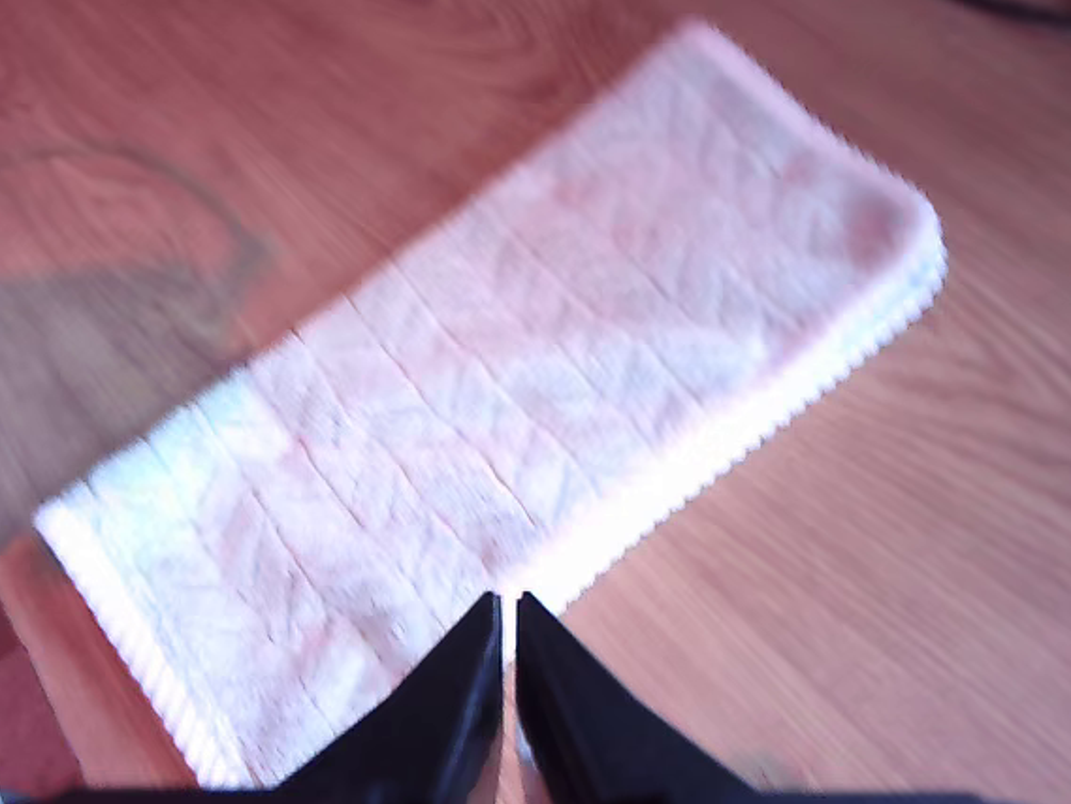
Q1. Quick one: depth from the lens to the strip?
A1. 10.6 inches

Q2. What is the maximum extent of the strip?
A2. 11.0 inches

